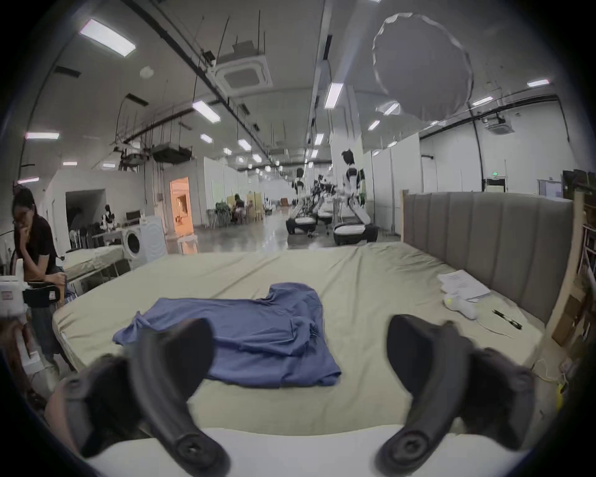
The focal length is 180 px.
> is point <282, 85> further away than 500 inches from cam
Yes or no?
no
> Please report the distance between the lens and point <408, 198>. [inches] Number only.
40.3
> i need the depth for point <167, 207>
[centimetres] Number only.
680.6
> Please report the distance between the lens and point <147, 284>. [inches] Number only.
27.5
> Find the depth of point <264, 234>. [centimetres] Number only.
473.5
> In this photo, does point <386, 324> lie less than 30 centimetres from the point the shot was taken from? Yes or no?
no
